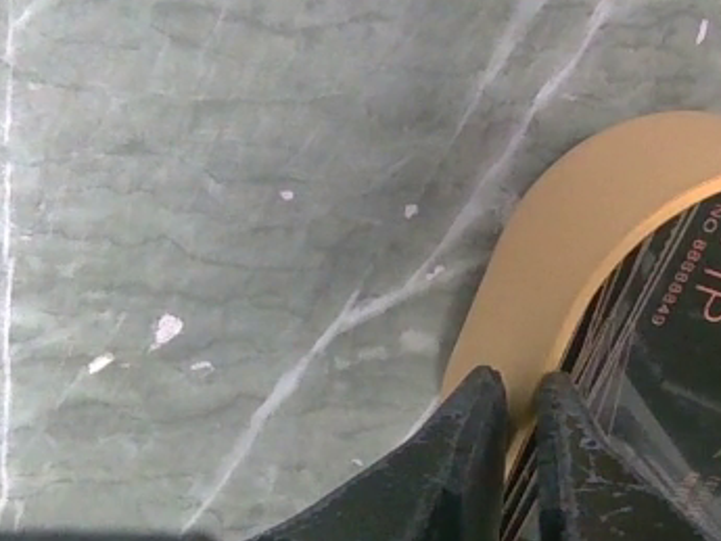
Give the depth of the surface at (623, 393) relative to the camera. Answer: 168 millimeters
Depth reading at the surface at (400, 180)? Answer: 171 millimeters
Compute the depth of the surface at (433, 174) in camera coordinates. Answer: 172 millimeters
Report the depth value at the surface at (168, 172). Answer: 163 millimeters
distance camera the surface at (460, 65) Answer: 163 millimeters
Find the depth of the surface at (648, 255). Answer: 154 millimeters
